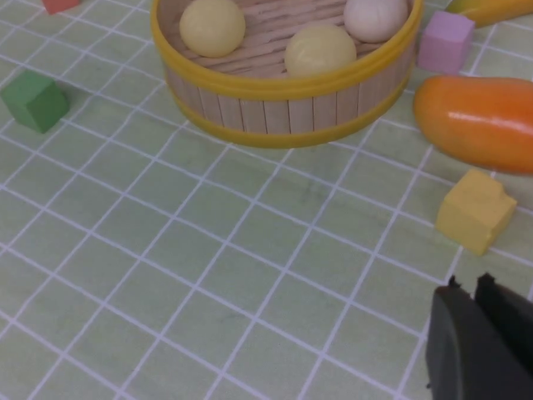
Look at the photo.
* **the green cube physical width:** 49 millimetres.
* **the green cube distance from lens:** 447 millimetres.
